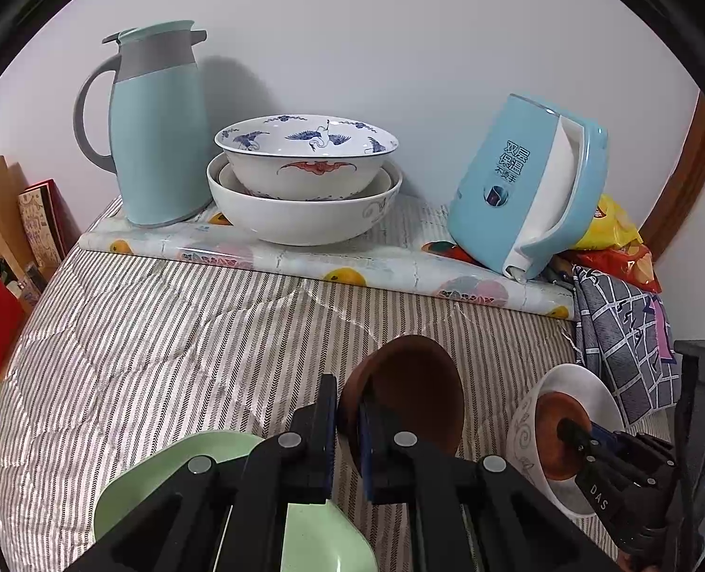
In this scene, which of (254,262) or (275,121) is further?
(275,121)

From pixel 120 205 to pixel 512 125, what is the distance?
501mm

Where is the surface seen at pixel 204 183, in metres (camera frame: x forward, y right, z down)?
(0.299, -0.174, -0.127)

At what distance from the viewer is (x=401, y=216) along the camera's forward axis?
14.17 inches

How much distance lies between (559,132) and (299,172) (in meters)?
0.240

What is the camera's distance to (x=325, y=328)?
0.234 metres

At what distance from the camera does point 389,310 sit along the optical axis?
256 mm

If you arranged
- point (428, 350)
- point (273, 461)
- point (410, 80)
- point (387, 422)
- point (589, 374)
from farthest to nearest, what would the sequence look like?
point (410, 80), point (589, 374), point (428, 350), point (387, 422), point (273, 461)

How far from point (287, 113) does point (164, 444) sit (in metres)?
0.382

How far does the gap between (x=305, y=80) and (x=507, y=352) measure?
38.4 cm

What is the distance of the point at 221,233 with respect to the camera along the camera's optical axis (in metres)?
0.267

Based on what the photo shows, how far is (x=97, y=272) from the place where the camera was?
230 millimetres

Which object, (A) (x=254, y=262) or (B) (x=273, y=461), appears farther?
(A) (x=254, y=262)

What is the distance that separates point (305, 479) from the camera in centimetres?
6.3

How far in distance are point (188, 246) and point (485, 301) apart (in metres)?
0.293

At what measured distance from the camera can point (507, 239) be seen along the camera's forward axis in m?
0.272

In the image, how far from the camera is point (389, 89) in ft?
0.990

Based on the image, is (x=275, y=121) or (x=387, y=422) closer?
(x=387, y=422)

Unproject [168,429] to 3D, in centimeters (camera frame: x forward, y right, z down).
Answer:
(15.7, -13.1, 9.9)

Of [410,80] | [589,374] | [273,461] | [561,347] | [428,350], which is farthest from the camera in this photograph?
[410,80]

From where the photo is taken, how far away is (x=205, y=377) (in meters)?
0.189

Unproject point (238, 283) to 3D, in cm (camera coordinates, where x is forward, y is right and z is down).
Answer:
(25.1, -10.3, -0.3)
